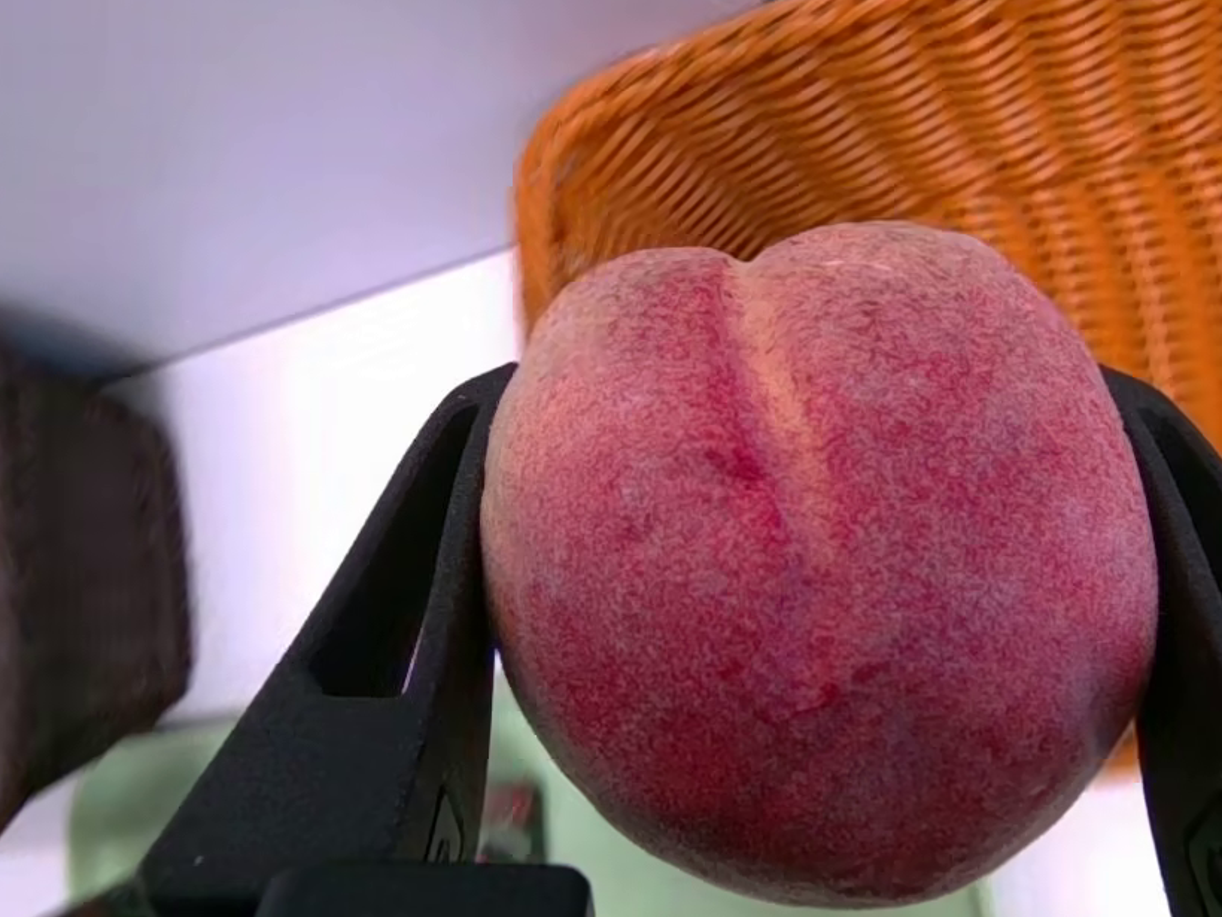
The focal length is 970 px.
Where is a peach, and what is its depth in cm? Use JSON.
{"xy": [818, 539], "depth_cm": 7.9}
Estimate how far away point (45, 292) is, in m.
0.366
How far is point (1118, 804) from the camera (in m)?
0.281
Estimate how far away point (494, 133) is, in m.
0.308
